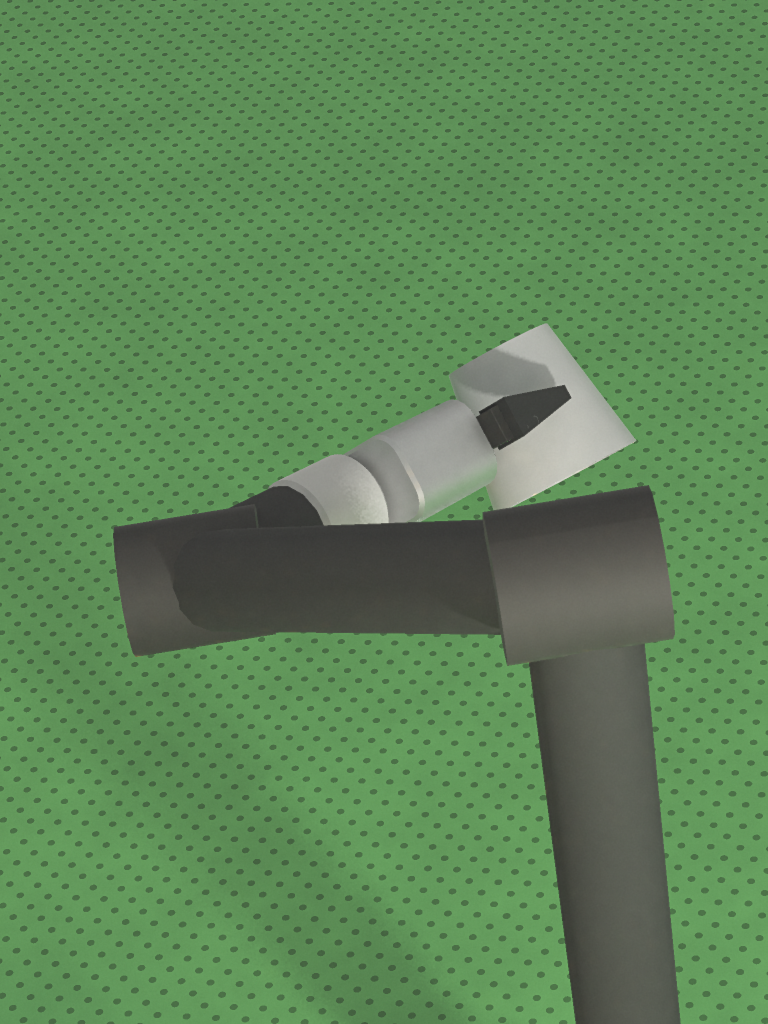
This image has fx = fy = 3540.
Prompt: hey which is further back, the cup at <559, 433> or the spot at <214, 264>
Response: The spot at <214, 264>.

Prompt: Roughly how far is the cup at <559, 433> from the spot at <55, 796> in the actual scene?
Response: Somewhere around 0.55 meters.

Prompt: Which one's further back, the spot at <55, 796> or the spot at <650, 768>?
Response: The spot at <55, 796> lies farther out.

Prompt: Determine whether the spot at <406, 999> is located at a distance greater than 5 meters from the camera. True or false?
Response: false

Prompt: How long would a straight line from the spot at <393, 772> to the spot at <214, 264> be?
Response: 0.58 meters

